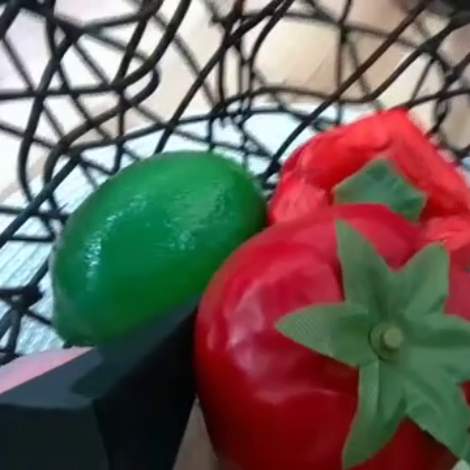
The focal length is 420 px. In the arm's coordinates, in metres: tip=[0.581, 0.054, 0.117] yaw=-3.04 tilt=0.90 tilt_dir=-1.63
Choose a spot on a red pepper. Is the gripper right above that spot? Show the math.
Red pepper: pixel (379, 158)
Where the gripper would land: (336, 312)
Error right in the image ≈ 0.018 m
Error up in the image ≈ 0.057 m
Image right, in the arm's axes = (cos(yaw), sin(yaw)) = (cos(-3.04), sin(-3.04)) = (-0.995, -0.101)
Image up, in the arm's axes = (-sin(yaw), cos(yaw)) = (0.101, -0.995)
Move = error right × image right + error up × image up = 0.018 × (-0.995, -0.101) + 0.057 × (0.101, -0.995) = (-0.012, -0.059) m
Goal = tip + move = (0.581, 0.054) + (-0.012, -0.059) = (0.569, -0.005) m
Length of the move = √((-0.012)² + (-0.059)²) = 0.060 m
Lined up (within 0.02 m)? 0.060 ≥ 0.02, so no
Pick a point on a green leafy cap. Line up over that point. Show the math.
Green leafy cap: pixel (320, 340)
Where the gripper would land: (336, 312)
Error right in the image ≈ -0.012 m
Error up in the image ≈ -0.018 m
Image right, in the arm's axes = (cos(yaw), sin(yaw)) = (cos(-3.04), sin(-3.04)) = (-0.995, -0.101)
Image up, in the arm's axes = (-sin(yaw), cos(yaw)) = (0.101, -0.995)
Move = error right × image right + error up × image up = -0.012 × (-0.995, -0.101) + (-0.018) × (0.101, -0.995) = (0.010, 0.019) m
Goal = tip + move = (0.581, 0.054) + (0.010, 0.019) = (0.591, 0.073) m
Length of the move = √(0.010² + 0.019²) = 0.021 m
Lined up to begin with (within 0.02 m)? 0.021 ≥ 0.02, so no
